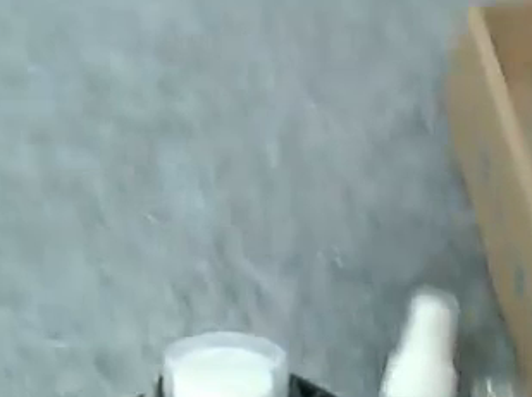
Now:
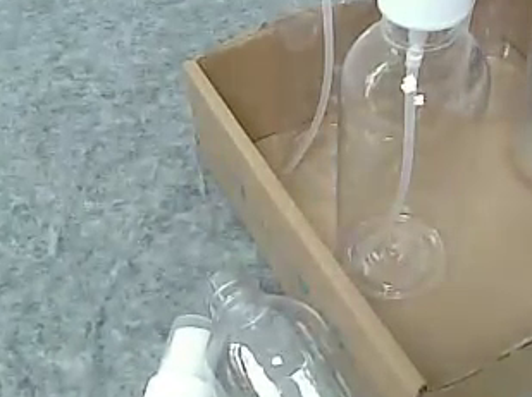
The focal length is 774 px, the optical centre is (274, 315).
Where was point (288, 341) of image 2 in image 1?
moved
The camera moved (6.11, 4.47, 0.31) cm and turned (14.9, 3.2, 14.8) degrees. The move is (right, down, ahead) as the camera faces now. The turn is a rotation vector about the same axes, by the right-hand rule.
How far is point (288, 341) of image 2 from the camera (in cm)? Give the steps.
Match in image 1: it moved, so can't triangulate
Depth by eye: about 24.5 cm
